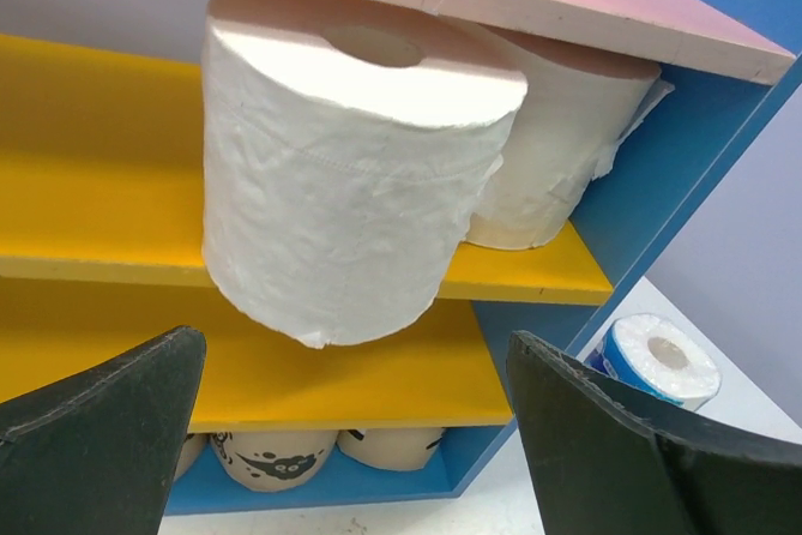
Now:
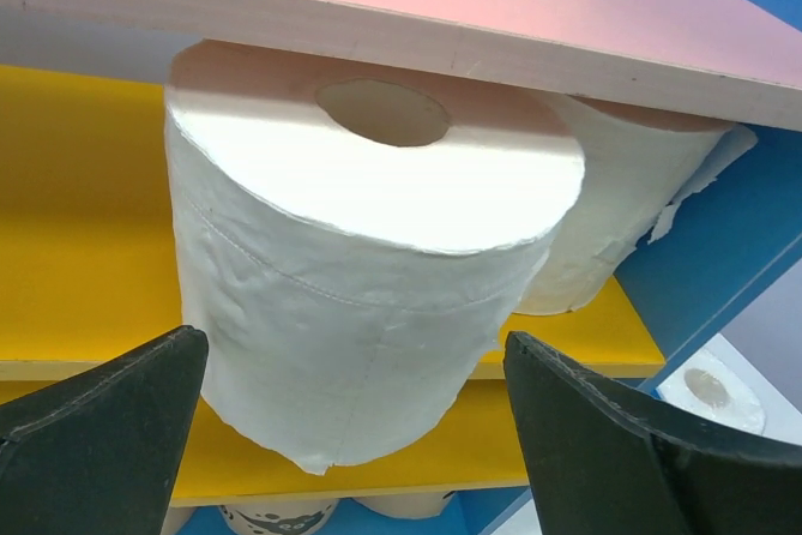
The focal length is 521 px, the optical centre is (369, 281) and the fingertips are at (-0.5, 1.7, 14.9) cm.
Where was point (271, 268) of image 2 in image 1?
[288, 146]
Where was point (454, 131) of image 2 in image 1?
[427, 61]
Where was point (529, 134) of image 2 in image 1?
[485, 66]
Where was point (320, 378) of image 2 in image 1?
[322, 246]
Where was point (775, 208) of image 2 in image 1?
[690, 145]
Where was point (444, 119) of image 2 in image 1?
[418, 55]
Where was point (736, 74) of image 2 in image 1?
[638, 18]
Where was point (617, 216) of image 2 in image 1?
[566, 154]
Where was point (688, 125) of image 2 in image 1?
[617, 71]
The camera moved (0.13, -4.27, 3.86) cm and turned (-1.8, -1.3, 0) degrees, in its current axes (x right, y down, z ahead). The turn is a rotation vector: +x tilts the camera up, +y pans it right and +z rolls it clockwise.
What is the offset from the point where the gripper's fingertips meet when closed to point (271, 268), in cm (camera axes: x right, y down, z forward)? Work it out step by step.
Match in image 1: (288, 146)
Lens distortion: small
With the camera's turn undone = (288, 146) rotated by (1.8, 1.3, 0) degrees = (299, 129)
Shift in y = 129 - 268 = -139 px
Pixels from centre = 129 - 281 = -152 px
Depth = (focal length · move down - pixels from centre · move ahead) / shift = (521 · (-4.27) - (-152) · 3.86) / (-139) = (-2224.67 - (-586.72)) / (-139) = -1637.95 / (-139) = 11.8 cm
Right of the camera = (x - centre x) · depth / focal length = (271 - 369) · 11.8 / 521 = -2.2 cm
Down from the camera = (y - centre y) · depth / focal length = (268 - 281) · 11.8 / 521 = -0.3 cm
Offset = (right, down, depth) - fingertips = (-2.2, -0.3, 11.8) - (-0.5, 1.7, 14.9) = (-1.7, -2.0, -3.1) cm
Between the fingers? no
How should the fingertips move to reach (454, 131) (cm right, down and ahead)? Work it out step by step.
Match in image 1: (427, 61)
Lens distortion: small
With the camera's turn undone = (427, 61) rotated by (1.8, 1.3, 0) degrees = (440, 41)
Shift in y = 41 - 131 = -90 px
Pixels from centre = 41 - 281 = -240 px
Depth = (focal length · move down - pixels from centre · move ahead) / shift = (521 · (-4.27) - (-240) · 3.86) / (-90) = (-2224.67 - (-926.4)) / (-90) = -1298.27 / (-90) = 14.4 cm
Right of the camera = (x - centre x) · depth / focal length = (454 - 369) · 14.4 / 521 = 2.3 cm
Down from the camera = (y - centre y) · depth / focal length = (131 - 281) · 14.4 / 521 = -4.1 cm
Offset = (right, down, depth) - fingertips = (2.3, -4.1, 14.4) - (-0.5, 1.7, 14.9) = (2.8, -5.8, -0.5) cm
Between the fingers? no
